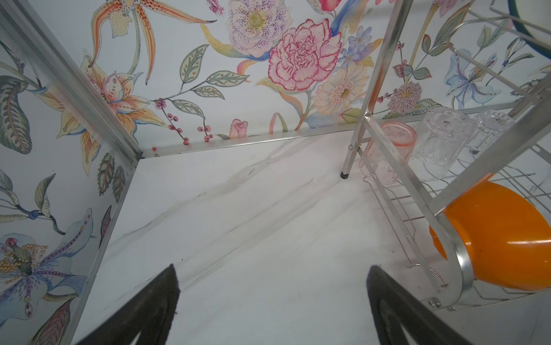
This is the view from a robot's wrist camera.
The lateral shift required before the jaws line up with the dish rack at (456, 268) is 7 inches right.
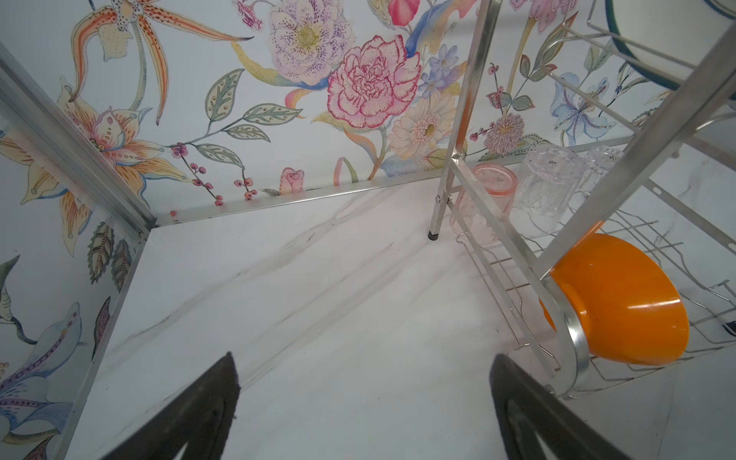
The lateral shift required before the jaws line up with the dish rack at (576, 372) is 6 inches right.
